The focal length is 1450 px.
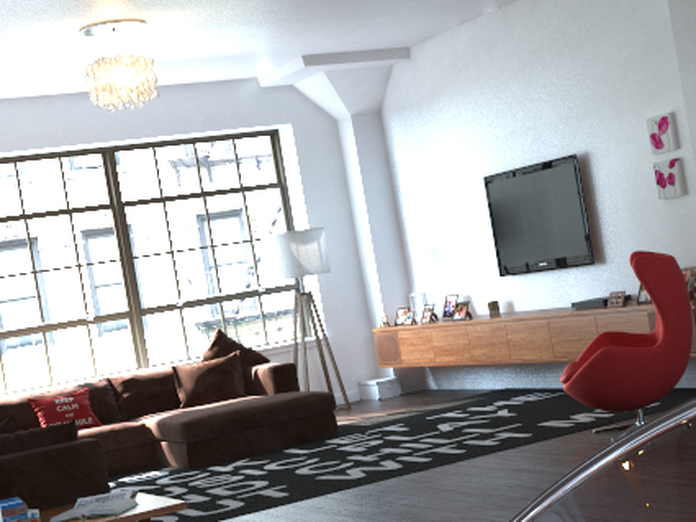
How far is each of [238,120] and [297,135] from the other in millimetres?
563

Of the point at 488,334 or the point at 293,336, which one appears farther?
the point at 293,336

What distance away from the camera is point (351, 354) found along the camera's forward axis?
43.4 feet

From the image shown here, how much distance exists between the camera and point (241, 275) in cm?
1320

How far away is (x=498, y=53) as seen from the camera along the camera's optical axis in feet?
37.0

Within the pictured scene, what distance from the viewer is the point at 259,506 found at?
7813 millimetres

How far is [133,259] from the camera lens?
12776mm

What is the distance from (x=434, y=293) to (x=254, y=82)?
246 cm

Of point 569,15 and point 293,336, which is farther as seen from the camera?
point 293,336

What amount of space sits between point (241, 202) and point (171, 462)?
3489mm

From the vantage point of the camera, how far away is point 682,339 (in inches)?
310

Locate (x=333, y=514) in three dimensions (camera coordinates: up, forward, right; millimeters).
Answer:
(-1239, 7151, -66)

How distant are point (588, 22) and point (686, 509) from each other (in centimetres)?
920

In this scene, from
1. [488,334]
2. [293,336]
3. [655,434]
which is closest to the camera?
[655,434]

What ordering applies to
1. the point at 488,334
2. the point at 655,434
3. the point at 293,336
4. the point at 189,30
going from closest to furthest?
1. the point at 655,434
2. the point at 189,30
3. the point at 488,334
4. the point at 293,336

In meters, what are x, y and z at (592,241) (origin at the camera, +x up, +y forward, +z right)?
(0.14, 10.52, 1.79)

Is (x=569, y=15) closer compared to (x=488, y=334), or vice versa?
(x=569, y=15)

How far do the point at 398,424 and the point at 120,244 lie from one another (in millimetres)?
3437

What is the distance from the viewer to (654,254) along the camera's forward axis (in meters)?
8.24

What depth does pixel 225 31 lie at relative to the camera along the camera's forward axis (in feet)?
34.4

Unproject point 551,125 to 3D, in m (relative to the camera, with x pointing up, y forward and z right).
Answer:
(1.02, 10.78, 1.52)

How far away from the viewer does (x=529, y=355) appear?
10.7m

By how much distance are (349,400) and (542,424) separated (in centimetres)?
424
